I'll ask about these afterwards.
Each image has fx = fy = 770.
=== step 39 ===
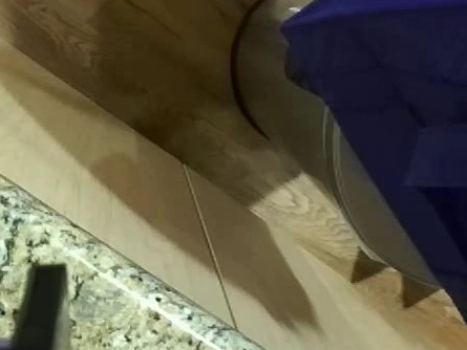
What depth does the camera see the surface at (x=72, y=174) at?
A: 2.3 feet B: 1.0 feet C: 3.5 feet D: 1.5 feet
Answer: A
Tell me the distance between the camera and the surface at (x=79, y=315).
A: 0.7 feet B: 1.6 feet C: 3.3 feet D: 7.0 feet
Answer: B
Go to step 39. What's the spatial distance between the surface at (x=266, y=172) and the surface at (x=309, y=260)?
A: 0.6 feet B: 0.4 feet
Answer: A
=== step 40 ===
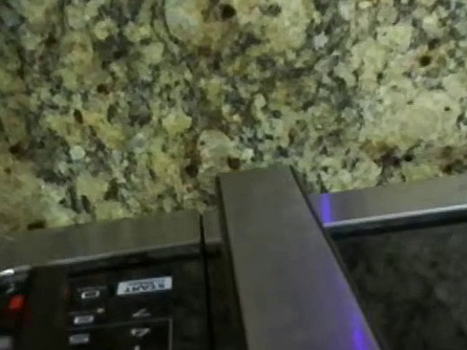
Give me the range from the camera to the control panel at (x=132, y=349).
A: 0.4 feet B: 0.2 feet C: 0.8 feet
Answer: C
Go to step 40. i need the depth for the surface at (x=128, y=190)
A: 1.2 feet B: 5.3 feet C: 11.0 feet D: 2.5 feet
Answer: A
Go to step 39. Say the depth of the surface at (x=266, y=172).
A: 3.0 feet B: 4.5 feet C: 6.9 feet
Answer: B
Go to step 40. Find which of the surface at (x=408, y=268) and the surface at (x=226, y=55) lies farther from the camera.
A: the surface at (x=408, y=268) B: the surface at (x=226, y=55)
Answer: B
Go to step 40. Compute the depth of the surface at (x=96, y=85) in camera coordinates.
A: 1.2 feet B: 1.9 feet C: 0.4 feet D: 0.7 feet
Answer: A
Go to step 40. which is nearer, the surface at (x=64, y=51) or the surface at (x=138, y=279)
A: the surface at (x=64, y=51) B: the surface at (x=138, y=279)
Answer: B
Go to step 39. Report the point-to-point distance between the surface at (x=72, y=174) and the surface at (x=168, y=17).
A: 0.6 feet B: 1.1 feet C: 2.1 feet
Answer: C
